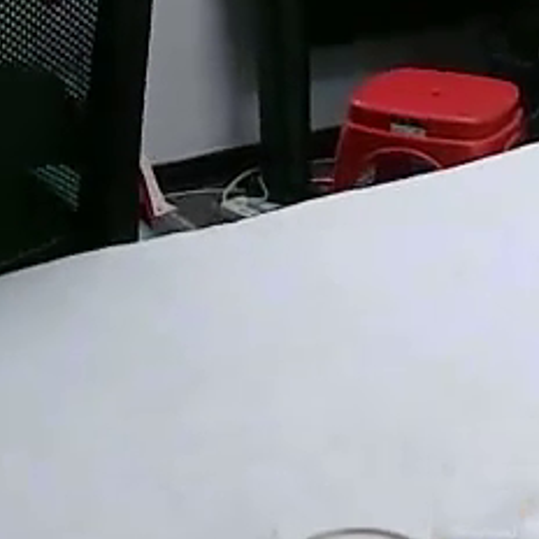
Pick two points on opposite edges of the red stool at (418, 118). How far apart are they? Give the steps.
Physical span ~ 28.2 cm
Opposite edges: (341, 135), (518, 97)
Span in the image = sqrt((518 - 341)**2 + (135 - 97)**2) = 181 px
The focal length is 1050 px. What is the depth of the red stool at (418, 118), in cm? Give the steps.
Depth = focal length * physical span / span in the image = 1050 * 28.2 / 181 = 163.6 cm
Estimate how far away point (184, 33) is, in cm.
202.9
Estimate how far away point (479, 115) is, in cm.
157.2
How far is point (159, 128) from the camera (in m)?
2.097
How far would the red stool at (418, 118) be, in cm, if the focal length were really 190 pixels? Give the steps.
Depth = focal length * physical span / span in the image = 190 * 28.2 / 181 = 29.6 cm
